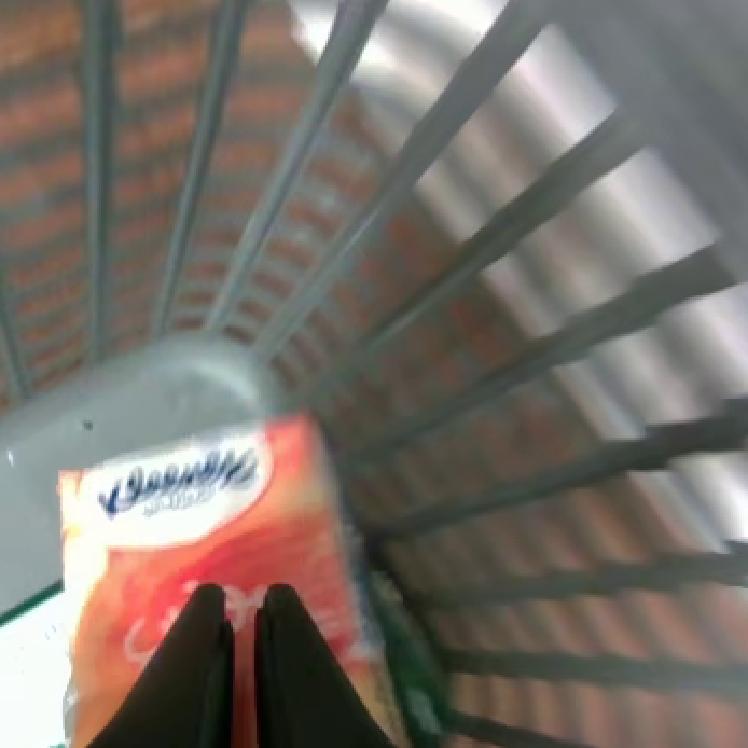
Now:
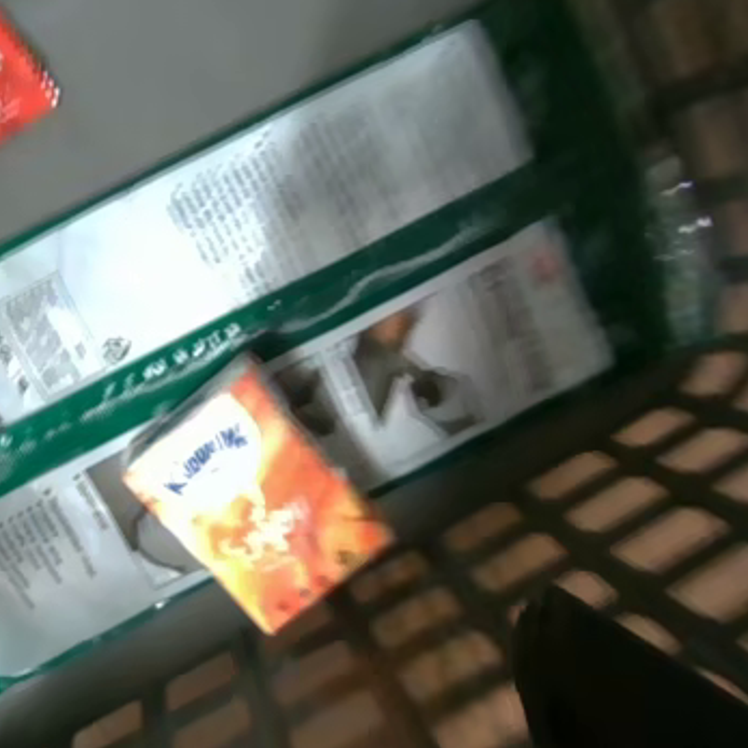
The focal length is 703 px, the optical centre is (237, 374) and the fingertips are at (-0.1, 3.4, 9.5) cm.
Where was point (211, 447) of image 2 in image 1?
out of view
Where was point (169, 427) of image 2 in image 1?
out of view
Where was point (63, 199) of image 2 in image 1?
out of view
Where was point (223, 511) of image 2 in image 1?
out of view
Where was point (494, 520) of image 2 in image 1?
out of view
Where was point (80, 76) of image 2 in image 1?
out of view
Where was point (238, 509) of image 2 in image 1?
out of view
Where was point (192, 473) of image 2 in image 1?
out of view
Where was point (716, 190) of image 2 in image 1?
[423, 603]
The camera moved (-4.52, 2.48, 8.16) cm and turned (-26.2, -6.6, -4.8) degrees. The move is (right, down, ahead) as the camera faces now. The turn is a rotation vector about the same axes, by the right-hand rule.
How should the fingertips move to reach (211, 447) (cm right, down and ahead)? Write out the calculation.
Same point in image 1: out of view, so can't triangulate
Depth ≈ 21.3 cm
Right of the camera = (x - centre x) · depth / focal length = (211 - 237) · 21.3 / 703 = -0.8 cm
Down from the camera = (y - centre y) · depth / focal length = (447 - 374) · 21.3 / 703 = 2.2 cm
From the fingertips = (right, down, depth) - fingertips = (-0.8, 2.2, 21.3) - (-0.1, 3.4, 9.5) = (-0.7, -1.2, 11.8) cm
Is that point where the fingertips would close? no
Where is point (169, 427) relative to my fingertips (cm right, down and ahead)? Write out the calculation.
Same point in image 1: out of view, so can't triangulate
Depth ≈ 21.8 cm
Right of the camera = (x - centre x) · depth / focal length = (169 - 237) · 21.8 / 703 = -2.1 cm
Down from the camera = (y - centre y) · depth / focal length = (427 - 374) · 21.8 / 703 = 1.6 cm
From the fingertips = (right, down, depth) - fingertips = (-2.1, 1.6, 21.8) - (-0.1, 3.4, 9.5) = (-2.0, -1.8, 12.3) cm
Is that point where the fingertips would close? no
